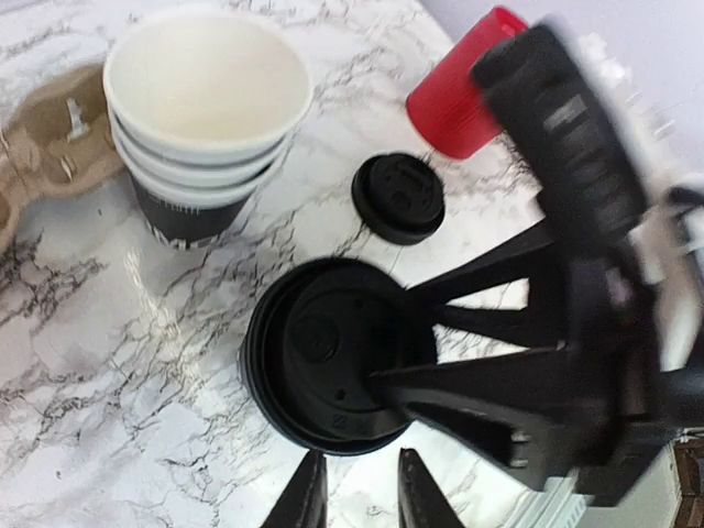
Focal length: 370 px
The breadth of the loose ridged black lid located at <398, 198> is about 87 millimeters.
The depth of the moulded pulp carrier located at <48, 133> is 195 millimeters.
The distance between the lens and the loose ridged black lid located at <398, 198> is 311 millimeters.
